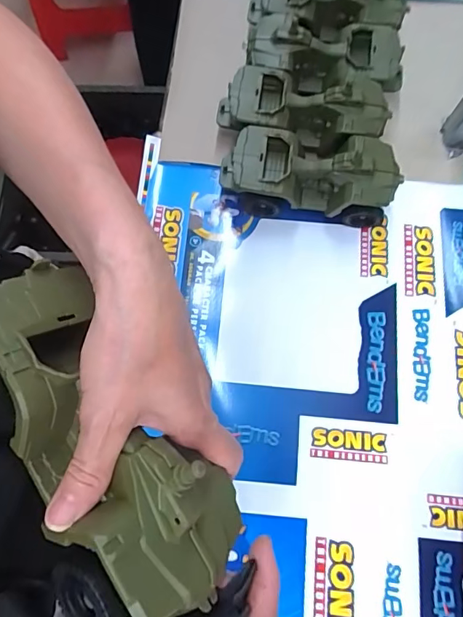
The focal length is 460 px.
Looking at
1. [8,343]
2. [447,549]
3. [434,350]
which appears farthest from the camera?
[434,350]

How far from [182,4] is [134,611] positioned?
0.76 metres

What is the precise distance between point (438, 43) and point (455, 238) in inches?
13.54

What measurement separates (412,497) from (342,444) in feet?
0.27

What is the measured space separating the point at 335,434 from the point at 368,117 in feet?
1.12

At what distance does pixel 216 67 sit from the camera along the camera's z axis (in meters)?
0.77

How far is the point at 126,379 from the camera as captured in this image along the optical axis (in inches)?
7.95

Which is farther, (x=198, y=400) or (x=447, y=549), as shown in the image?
(x=447, y=549)

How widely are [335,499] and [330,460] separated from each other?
3.6 centimetres

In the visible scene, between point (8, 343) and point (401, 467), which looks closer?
point (8, 343)

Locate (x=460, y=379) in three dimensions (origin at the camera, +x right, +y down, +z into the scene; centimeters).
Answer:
(24.1, 7.4, 48.9)

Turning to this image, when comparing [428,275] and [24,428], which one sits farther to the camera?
[428,275]

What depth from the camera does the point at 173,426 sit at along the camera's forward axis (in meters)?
0.22

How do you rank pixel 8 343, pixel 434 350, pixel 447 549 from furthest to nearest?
pixel 434 350
pixel 447 549
pixel 8 343

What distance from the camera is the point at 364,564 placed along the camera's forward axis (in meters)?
0.45

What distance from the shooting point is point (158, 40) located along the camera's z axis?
1.26m

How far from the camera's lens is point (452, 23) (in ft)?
2.09

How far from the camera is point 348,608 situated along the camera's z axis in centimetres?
44.0

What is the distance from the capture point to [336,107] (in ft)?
1.62

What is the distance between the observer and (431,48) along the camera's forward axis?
678 millimetres

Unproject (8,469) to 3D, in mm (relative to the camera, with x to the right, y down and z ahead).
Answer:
(-125, 90, 257)

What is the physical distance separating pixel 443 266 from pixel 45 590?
480mm

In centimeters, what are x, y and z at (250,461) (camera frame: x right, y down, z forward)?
(1.9, 15.4, 47.0)
